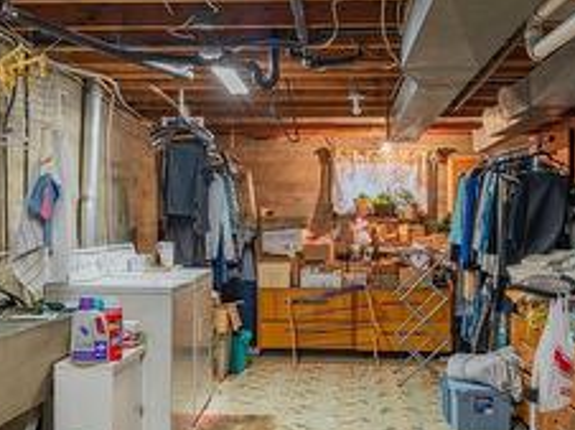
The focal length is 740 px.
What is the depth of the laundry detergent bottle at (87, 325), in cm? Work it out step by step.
Opposite edges: (91, 296), (88, 362)
Actual span ~ 31.7 cm
Span in the image = sqrt((91 - 88)**2 + (362 - 296)**2) = 66 px
Distance from the camera = focal length * actual span / span in the image = 740 * 31.7 / 66 = 355.4 cm
